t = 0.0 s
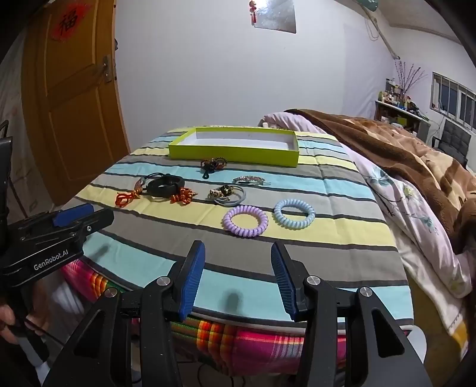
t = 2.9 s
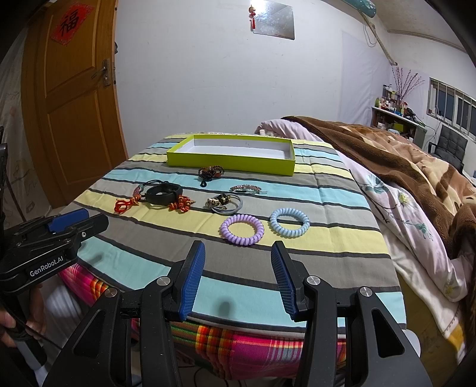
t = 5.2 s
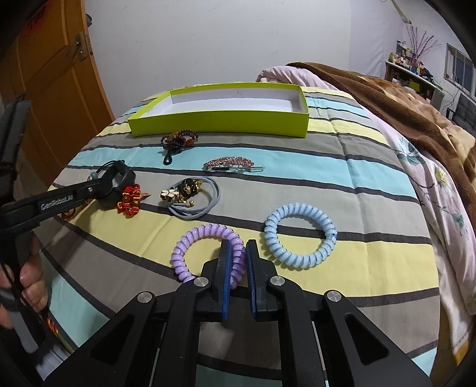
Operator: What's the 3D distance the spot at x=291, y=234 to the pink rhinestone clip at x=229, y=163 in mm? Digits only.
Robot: 95
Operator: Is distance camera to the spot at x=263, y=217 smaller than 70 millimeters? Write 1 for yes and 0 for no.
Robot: 0
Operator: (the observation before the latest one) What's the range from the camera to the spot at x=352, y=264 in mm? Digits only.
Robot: 174
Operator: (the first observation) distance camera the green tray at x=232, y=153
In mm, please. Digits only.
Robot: 350
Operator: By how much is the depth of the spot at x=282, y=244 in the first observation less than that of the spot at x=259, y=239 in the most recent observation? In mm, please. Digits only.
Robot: 20
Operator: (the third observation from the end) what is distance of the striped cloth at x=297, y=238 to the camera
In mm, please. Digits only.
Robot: 198
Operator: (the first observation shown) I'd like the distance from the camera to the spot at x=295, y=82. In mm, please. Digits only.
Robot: 1312
